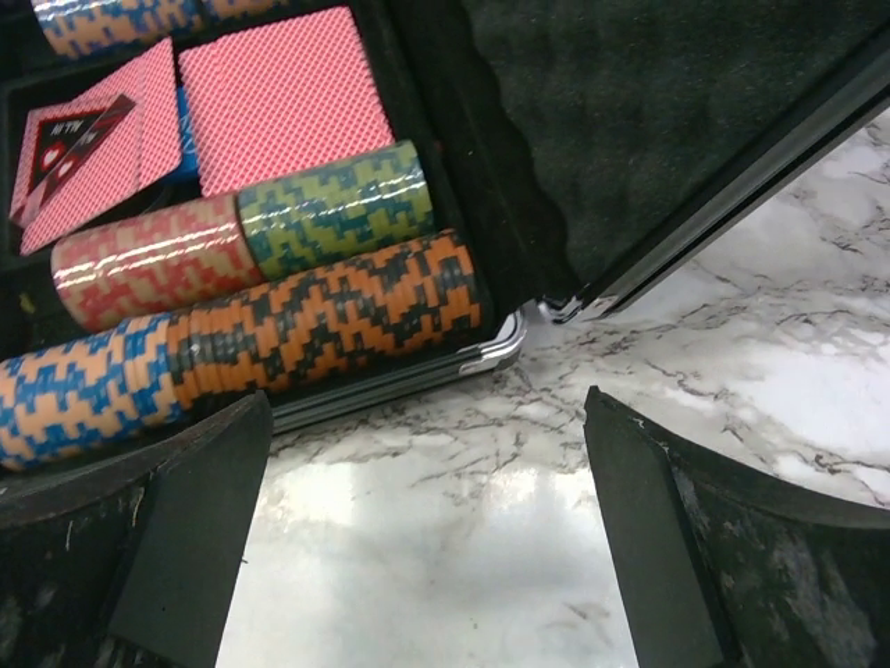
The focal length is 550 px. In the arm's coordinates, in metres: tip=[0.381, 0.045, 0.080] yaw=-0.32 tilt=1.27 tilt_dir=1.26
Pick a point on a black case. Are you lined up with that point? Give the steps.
Black case: at (594, 138)
Spot straight below the gripper: (442, 453)
Error right in the image ≈ 0.054 m
Error up in the image ≈ 0.085 m
Image right, in the arm's axes = (cos(yaw), sin(yaw)) = (cos(-0.32), sin(-0.32)) = (0.949, -0.315)
Image up, in the arm's axes = (-sin(yaw), cos(yaw)) = (0.315, 0.949)
Move = error right × image right + error up × image up = 0.054 × (0.949, -0.315) + 0.085 × (0.315, 0.949) = (0.078, 0.064) m
New position = tip + move = (0.381, 0.045) + (0.078, 0.064) = (0.459, 0.109) m
Distance to move = √(0.078² + 0.064²) = 0.101 m
Lined up (within 0.02 m)? 0.101 ≥ 0.02, so no
